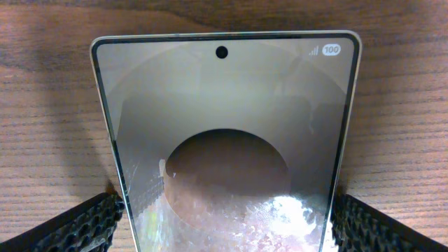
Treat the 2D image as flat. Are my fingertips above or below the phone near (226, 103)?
below

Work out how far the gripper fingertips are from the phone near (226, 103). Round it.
around 5 cm

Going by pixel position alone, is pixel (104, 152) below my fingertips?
no

